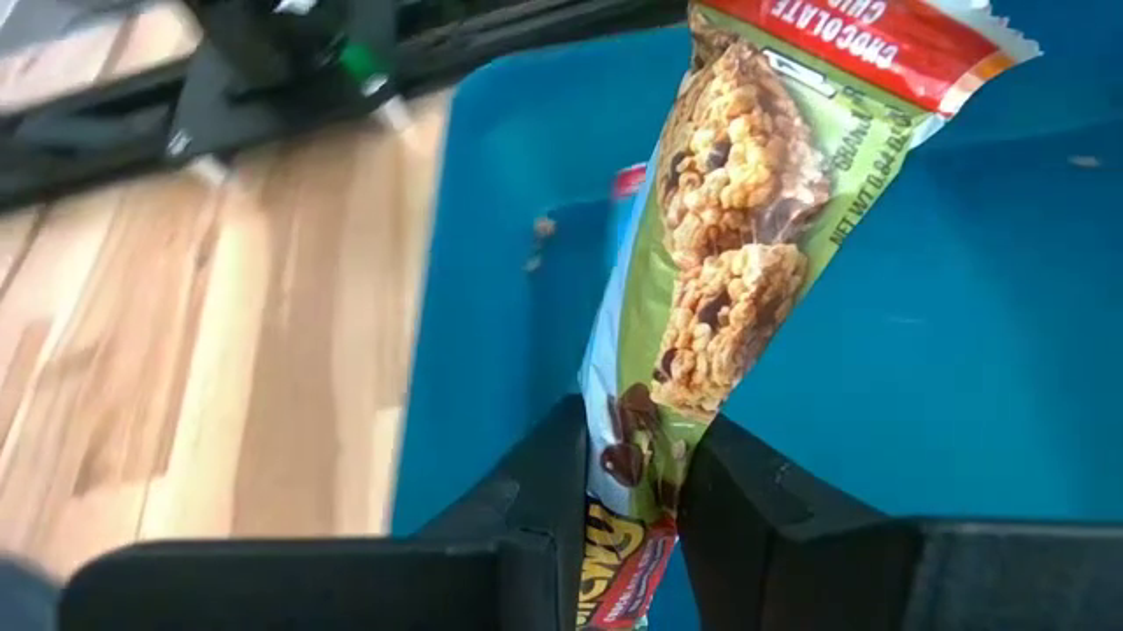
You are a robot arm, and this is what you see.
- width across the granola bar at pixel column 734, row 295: 1.5cm
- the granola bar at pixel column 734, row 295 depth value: 7.7cm
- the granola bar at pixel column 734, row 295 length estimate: 2.7cm
